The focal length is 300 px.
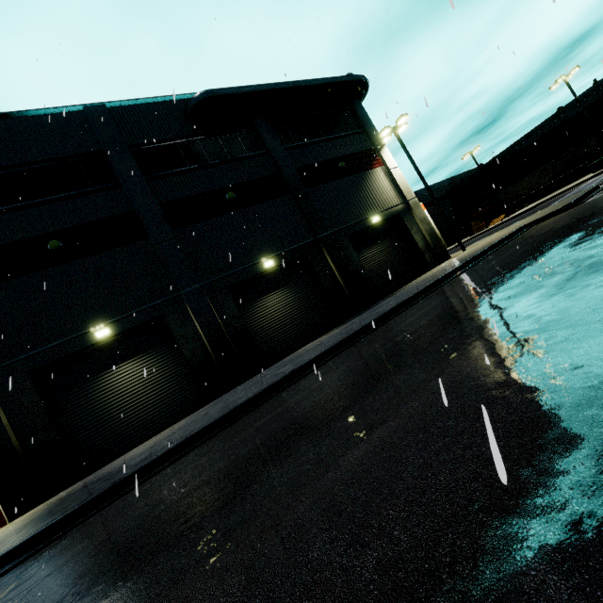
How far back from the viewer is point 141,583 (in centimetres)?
294

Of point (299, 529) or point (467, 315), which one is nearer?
point (299, 529)

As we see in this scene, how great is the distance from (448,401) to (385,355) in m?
3.14

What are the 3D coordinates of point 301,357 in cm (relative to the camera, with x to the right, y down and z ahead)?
(2, 209, 1123)

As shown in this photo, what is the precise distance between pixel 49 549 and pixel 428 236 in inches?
867

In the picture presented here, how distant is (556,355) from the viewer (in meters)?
2.96

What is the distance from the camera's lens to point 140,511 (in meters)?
5.02

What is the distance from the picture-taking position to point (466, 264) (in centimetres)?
1324

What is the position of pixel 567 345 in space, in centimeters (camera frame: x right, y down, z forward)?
(267, 44, 303)

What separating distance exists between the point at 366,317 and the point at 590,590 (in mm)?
12022

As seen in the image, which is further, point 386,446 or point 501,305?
point 501,305

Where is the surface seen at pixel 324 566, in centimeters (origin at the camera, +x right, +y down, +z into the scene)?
(15, 176, 200)

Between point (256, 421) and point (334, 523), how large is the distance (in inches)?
183

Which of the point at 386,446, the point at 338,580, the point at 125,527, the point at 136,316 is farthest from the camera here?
the point at 136,316

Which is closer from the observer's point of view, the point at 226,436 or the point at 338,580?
the point at 338,580

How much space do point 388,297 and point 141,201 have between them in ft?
44.0

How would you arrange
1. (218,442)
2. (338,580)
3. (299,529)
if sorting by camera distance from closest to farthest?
1. (338,580)
2. (299,529)
3. (218,442)

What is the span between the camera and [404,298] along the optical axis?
12242mm

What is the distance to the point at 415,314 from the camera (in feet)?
30.1

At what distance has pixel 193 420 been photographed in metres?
10.2

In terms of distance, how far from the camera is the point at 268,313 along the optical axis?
15430 millimetres

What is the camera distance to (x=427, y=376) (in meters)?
4.13

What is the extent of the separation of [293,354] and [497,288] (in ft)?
29.7
